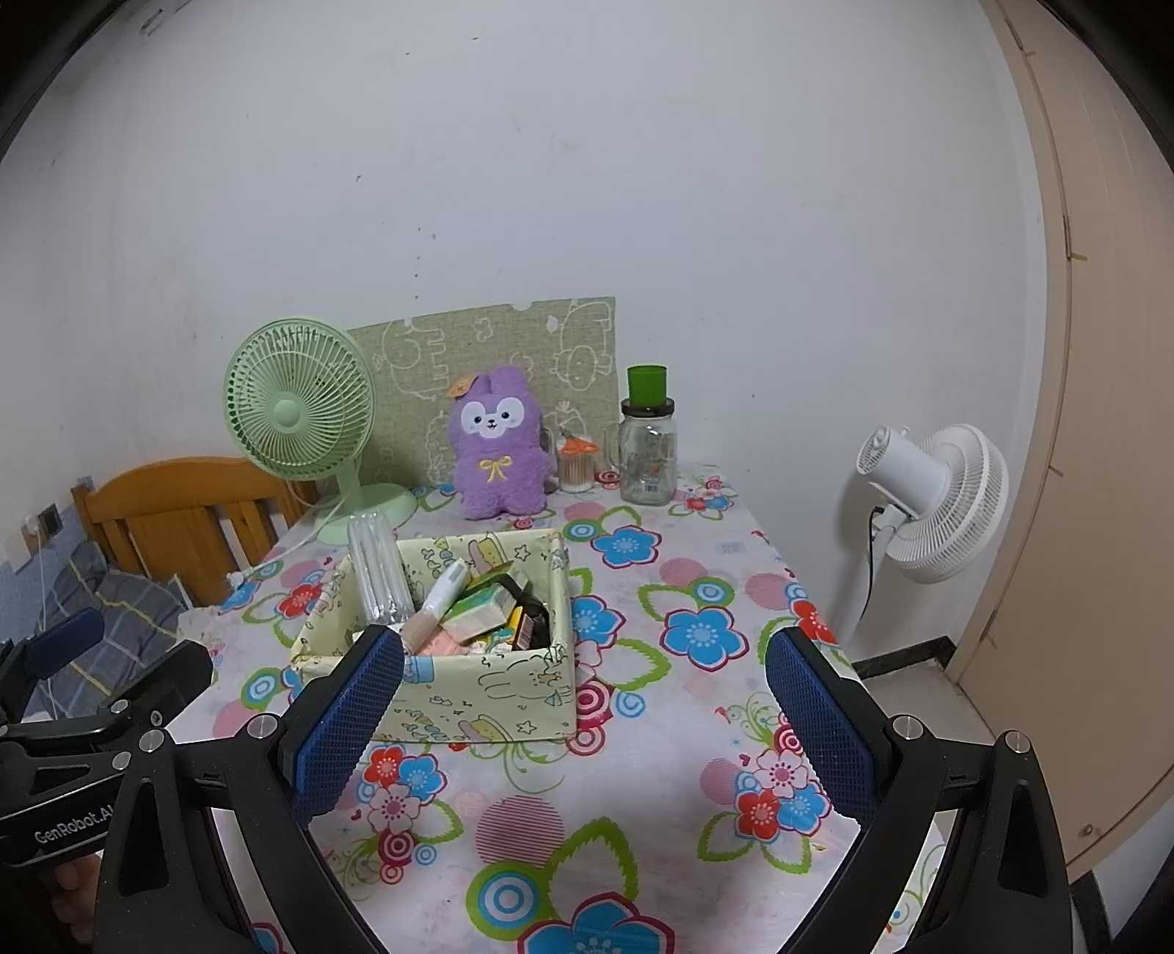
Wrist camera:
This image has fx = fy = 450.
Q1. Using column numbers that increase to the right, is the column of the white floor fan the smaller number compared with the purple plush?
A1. no

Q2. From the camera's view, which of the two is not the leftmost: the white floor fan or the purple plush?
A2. the white floor fan

